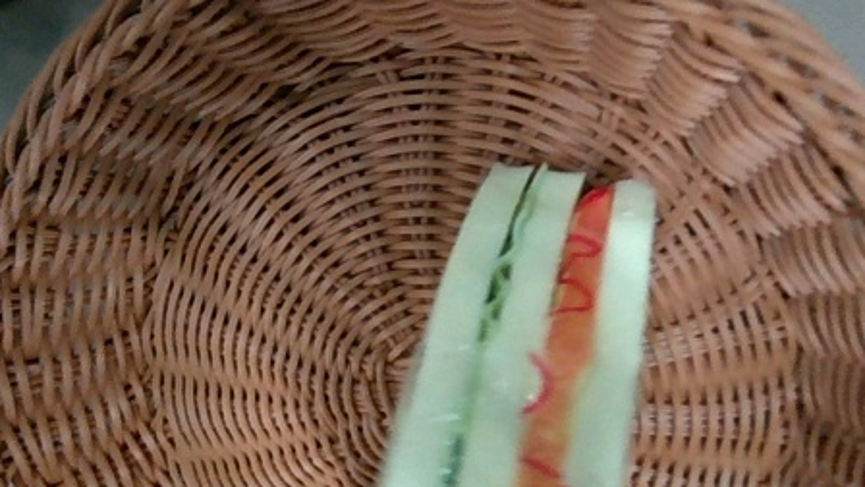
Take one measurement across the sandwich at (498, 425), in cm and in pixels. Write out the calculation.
Real size ~ 4.9 cm
Edges: (398, 410), (629, 445)
Size in pixels = sqrt((629 - 398)**2 + (445 - 410)**2) = 234 px
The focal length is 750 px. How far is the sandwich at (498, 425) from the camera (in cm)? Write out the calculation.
Depth = focal length * real size / size in pixels = 750 * 4.9 / 234 = 15.7 cm
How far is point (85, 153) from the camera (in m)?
0.218
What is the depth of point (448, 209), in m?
0.235
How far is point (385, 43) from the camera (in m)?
0.226
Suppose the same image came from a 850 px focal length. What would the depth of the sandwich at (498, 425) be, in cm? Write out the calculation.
Depth = focal length * real size / size in pixels = 850 * 4.9 / 234 = 17.8 cm
